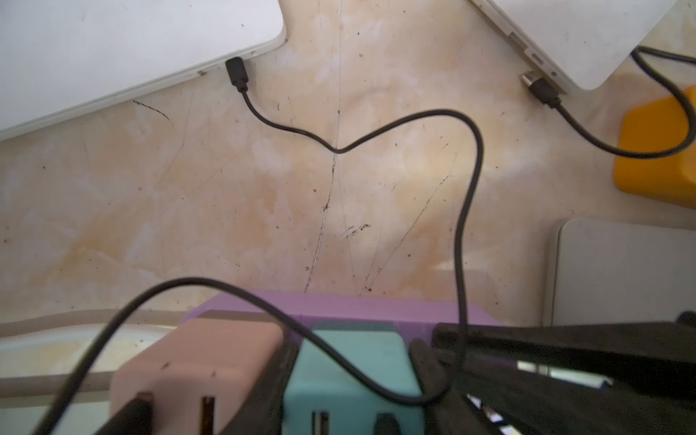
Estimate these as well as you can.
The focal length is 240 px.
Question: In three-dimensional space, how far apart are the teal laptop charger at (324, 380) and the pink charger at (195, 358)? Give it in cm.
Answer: 3.9

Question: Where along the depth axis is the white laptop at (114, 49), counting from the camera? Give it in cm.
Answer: 13.1

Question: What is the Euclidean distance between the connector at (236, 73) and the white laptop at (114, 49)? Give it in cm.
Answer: 6.5

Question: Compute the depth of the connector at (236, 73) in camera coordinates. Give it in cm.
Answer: 13.5

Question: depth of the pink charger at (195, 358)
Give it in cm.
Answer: 7.3

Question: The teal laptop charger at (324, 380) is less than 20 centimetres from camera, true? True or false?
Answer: True

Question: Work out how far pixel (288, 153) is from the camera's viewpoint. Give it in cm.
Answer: 14.4

